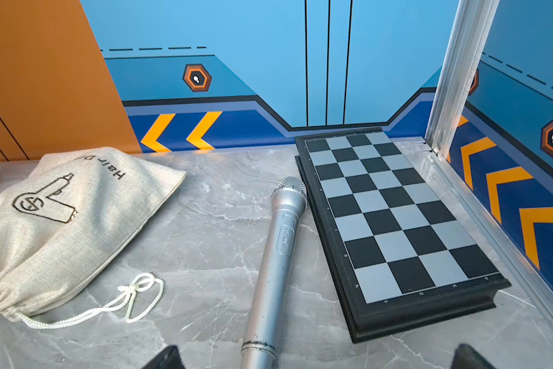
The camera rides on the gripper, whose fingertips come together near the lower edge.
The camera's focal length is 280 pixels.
remaining end effector advance to the drawn-up beige bag at (50, 232): 18.0 cm.
hand lateral shift for the silver metal microphone at (259, 353): Left: 4.9 cm.
tool tip to the black-and-grey checkered board at (413, 250): 23.0 cm.
the drawn-up beige bag at (50, 232) horizontal side vs hand: Left.
forward distance from fingertips along the tool axis to the silver metal microphone at (259, 353): 9.4 cm.
